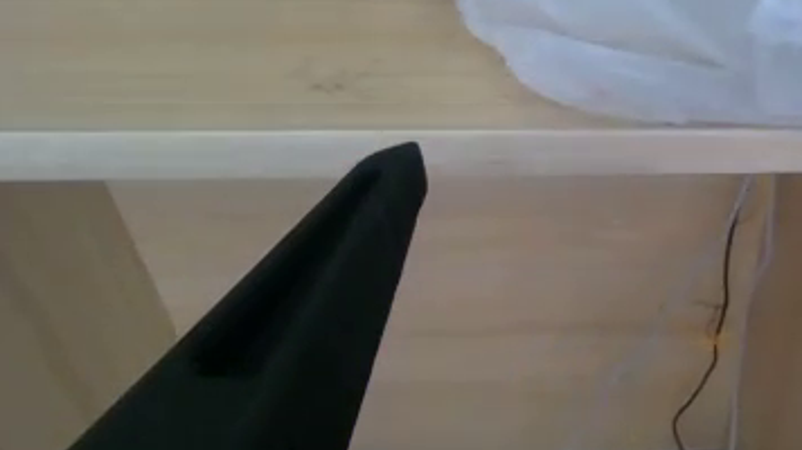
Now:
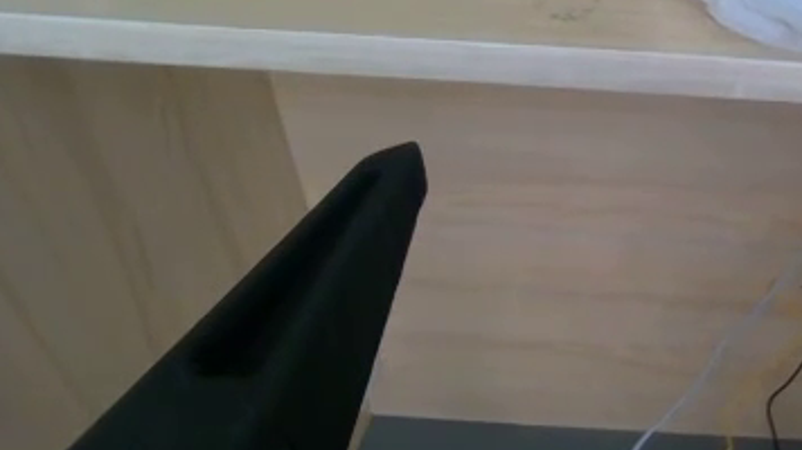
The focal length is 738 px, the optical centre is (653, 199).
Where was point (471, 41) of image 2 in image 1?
[209, 127]
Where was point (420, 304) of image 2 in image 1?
hidden
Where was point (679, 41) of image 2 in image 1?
[471, 109]
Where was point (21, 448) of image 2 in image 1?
out of view
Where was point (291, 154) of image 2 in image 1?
[112, 211]
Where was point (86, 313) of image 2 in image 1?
out of view
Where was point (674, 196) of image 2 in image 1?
[553, 223]
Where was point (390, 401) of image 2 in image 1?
out of view
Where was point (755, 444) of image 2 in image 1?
out of view
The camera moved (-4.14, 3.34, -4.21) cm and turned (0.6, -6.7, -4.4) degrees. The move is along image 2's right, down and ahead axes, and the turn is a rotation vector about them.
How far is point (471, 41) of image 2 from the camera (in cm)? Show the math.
Match in image 1: (209, 127)
Lens distortion: small
With the camera's turn undone = (209, 127) rotated by (-0.6, 6.7, 4.4) degrees = (326, 110)
Shift in x = 326 - 471 = -145 px
Pixels from centre = 326 - 653 = -327 px
Depth = (focal length * move right - pixels from centre * move ahead) / shift = (738 * (-4.14) - (-327) * (-4.21)) / (-145) = (-3055.32 - 1376.67) / (-145) = -4431.99 / (-145) = 30.6 cm
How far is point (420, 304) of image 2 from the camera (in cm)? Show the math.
Match in image 1: hidden, so can't triangulate
Depth by eye ~ 99.9 cm
